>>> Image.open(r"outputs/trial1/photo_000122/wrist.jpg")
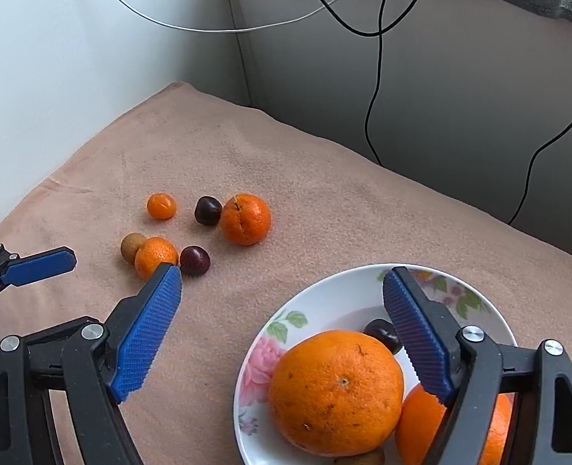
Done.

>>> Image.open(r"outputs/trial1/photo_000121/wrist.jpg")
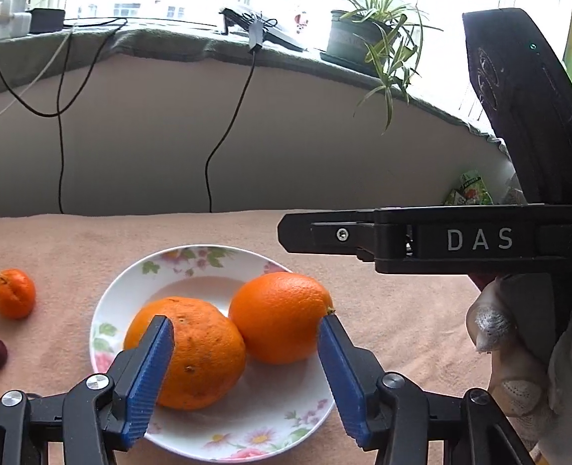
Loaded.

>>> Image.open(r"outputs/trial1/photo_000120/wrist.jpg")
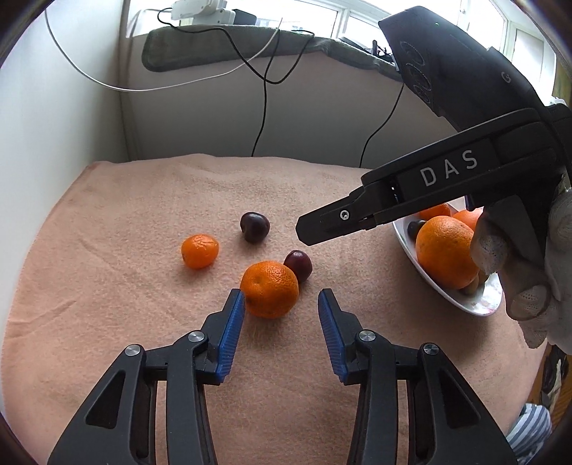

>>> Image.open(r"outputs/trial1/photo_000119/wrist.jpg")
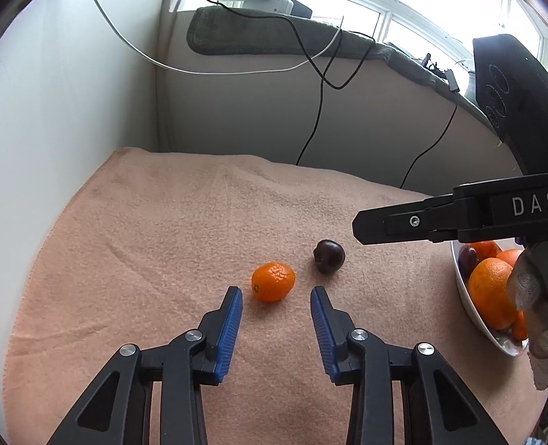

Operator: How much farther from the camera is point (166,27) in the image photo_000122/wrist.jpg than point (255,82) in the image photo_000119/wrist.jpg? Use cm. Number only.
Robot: 4.8
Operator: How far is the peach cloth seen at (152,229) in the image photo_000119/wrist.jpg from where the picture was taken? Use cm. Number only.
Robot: 15.9
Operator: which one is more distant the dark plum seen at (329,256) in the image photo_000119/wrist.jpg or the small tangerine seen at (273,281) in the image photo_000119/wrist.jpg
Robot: dark plum
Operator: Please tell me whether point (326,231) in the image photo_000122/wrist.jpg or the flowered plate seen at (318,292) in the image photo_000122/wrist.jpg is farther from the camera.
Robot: point (326,231) in the image photo_000122/wrist.jpg
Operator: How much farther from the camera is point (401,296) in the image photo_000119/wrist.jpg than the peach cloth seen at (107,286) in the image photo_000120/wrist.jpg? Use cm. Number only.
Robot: 3.4
